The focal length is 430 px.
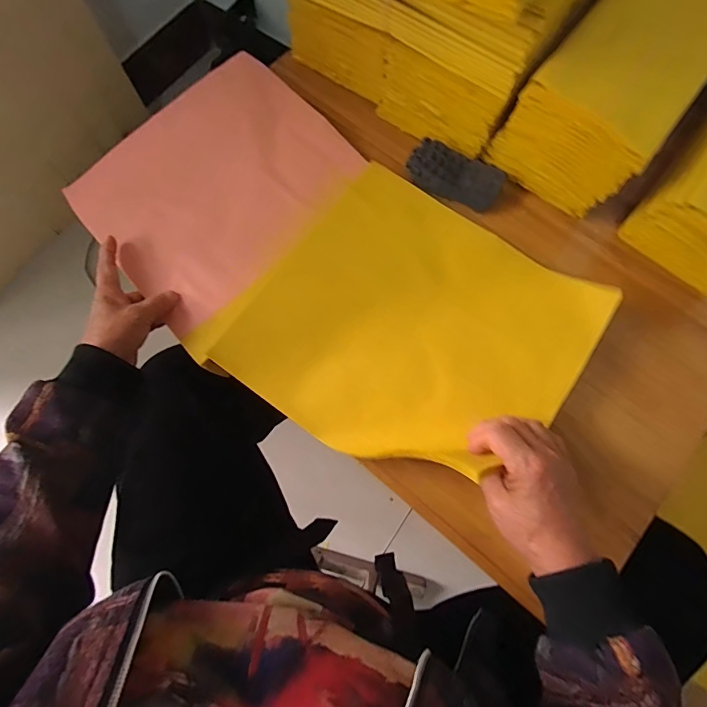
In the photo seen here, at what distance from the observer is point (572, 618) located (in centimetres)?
31.6

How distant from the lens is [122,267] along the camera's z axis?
0.469m

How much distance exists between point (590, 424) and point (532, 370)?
0.092 metres

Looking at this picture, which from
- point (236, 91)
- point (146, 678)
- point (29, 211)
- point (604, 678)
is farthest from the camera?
point (29, 211)

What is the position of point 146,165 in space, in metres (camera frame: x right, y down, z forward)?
(-0.245, -0.222, 0.505)

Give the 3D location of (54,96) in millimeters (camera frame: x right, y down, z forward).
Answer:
(-555, -477, 793)

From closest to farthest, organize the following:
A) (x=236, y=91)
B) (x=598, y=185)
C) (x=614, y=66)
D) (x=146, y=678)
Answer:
(x=146, y=678) < (x=614, y=66) < (x=598, y=185) < (x=236, y=91)

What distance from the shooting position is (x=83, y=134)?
0.875m

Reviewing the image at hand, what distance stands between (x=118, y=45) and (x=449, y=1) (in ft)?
3.153

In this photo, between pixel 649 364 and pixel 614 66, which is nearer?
pixel 614 66

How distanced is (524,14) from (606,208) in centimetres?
25.3

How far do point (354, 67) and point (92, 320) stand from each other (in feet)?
1.384

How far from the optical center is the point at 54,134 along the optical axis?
2.739 feet

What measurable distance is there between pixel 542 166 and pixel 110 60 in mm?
845

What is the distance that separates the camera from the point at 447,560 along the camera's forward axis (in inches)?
31.94

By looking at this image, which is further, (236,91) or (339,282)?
(236,91)

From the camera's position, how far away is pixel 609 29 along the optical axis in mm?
410

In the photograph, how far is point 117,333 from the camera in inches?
16.02

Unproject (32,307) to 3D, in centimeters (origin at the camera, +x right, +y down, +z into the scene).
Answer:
(-74.9, -10.7, 100.4)

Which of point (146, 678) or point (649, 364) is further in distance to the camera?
point (649, 364)

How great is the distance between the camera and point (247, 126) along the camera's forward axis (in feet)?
1.698

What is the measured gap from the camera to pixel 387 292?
0.461 metres

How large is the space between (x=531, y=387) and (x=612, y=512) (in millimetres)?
142
